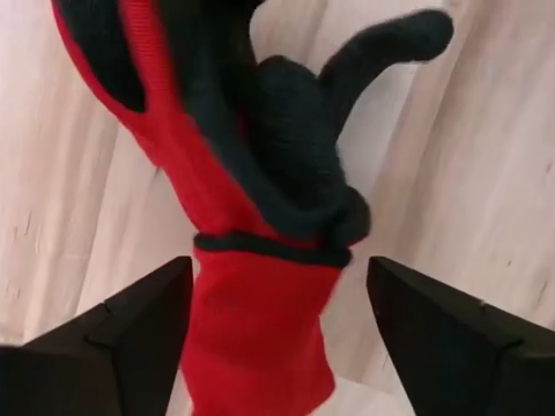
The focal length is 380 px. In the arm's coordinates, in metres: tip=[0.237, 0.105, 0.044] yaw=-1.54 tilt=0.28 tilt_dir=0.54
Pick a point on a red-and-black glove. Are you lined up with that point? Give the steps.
Red-and-black glove: at (246, 173)
Spot straight below the gripper: (284, 276)
Offset right in the image ≈ -0.010 m
Offset up in the image ≈ 0.030 m
Image right, in the arm's axes = (cos(yaw), sin(yaw)) = (cos(-1.54), sin(-1.54)) = (0.031, -1.000)
Image up, in the arm's axes = (-sin(yaw), cos(yaw)) = (1.000, 0.031)
Move = offset right · image right + offset up · image up = -0.010 · (0.031, -1.000) + 0.030 · (1.000, 0.031) = (0.030, 0.011) m
Goal = tip + move = (0.237, 0.105) + (0.030, 0.011) = (0.267, 0.116) m
Distance to move = √(0.030² + 0.011²) = 0.032 m
Lined up (within 0.02 m)? 0.032 ≥ 0.02, so no
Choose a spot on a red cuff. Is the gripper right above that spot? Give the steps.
Red cuff: at (259, 335)
Spot straight below the gripper: (284, 276)
Offset right in the image ≈ -0.008 m
Offset up in the image ≈ -0.019 m
Image right, in the arm's axes = (cos(yaw), sin(yaw)) = (cos(-1.54), sin(-1.54)) = (0.031, -1.000)
Image up, in the arm's axes = (-sin(yaw), cos(yaw)) = (1.000, 0.031)
Move = offset right · image right + offset up · image up = -0.008 · (0.031, -1.000) + (-0.019) · (1.000, 0.031) = (-0.019, 0.007) m
Goal = tip + move = (0.237, 0.105) + (-0.019, 0.007) = (0.218, 0.112) m
Distance to move = √((-0.019)² + 0.007²) = 0.02025 m
Lined up (within 0.02 m)? 0.02025 ≥ 0.02, so no
